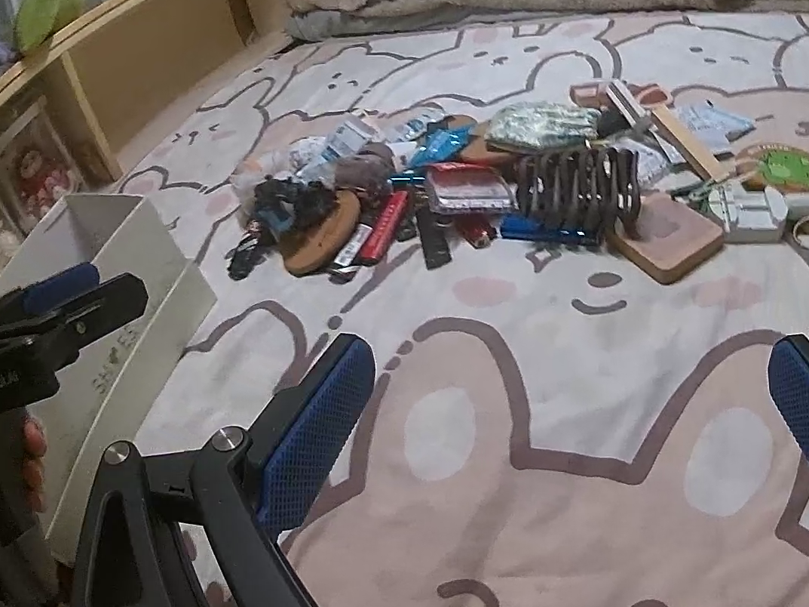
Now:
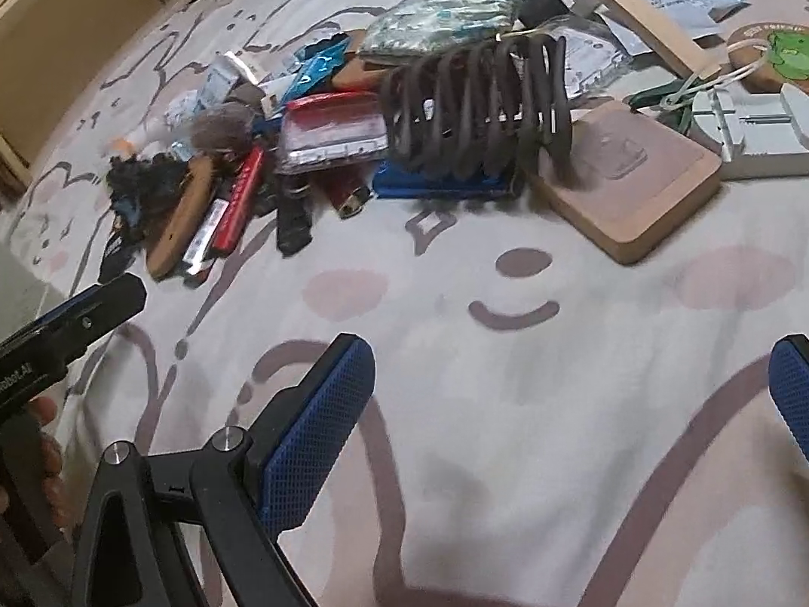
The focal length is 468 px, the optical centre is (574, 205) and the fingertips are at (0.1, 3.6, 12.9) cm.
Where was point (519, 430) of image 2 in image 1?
[602, 364]
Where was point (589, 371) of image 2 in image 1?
[642, 335]
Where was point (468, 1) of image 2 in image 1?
[566, 114]
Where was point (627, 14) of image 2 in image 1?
[671, 134]
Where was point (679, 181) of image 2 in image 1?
[698, 240]
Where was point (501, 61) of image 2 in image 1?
[598, 162]
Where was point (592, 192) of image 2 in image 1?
[647, 243]
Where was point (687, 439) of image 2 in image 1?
[696, 371]
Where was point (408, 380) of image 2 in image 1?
[532, 340]
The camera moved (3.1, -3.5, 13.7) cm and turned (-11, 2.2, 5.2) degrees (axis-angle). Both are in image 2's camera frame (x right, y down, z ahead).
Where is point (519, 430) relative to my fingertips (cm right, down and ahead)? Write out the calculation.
Match in image 1: (602, 364)
Lens distortion: significant, but it mostly cancels in the depth
Without the rotation = (602, 364) rotated by (11, -2.2, -5.2) degrees = (593, 267)
Disparity in y = 267 - 430 = -163 px
Pixels from centre = 267 - 205 = 62 px
Depth = (focal length * move down - pixels from centre * move ahead) / disparity = (468 * (-3.5) - 62 * 13.7) / (-163) = (-1638 - 849.4) / (-163) = -2487.4 / (-163) = 15.3 cm
Right of the camera ≈ -2.0 cm
Down from the camera ≈ 8.0 cm
Offset = (right, down, depth) - fingertips = (-2.0, 8.0, 15.3) - (0.1, 3.6, 12.9) = (-2.1, 4.4, 2.4) cm
Between the fingers? no
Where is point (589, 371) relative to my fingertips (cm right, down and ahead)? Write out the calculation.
Match in image 1: (642, 335)
Lens distortion: small
Without the rotation = (642, 335) rotated by (11, -2.2, -5.2) degrees = (629, 236)
Disparity in y = 236 - 371 = -135 px
Pixels from centre = 236 - 205 = 31 px
Depth = (focal length * move down - pixels from centre * move ahead) / disparity = (468 * (-3.5) - 31 * 13.7) / (-135) = (-1638 - 424.7) / (-135) = -2062.7 / (-135) = 15.3 cm
Right of the camera ≈ 0.5 cm
Down from the camera ≈ 5.6 cm
Offset = (right, down, depth) - fingertips = (0.5, 5.6, 15.3) - (0.1, 3.6, 12.9) = (0.4, 2.0, 2.4) cm
Between the fingers? no
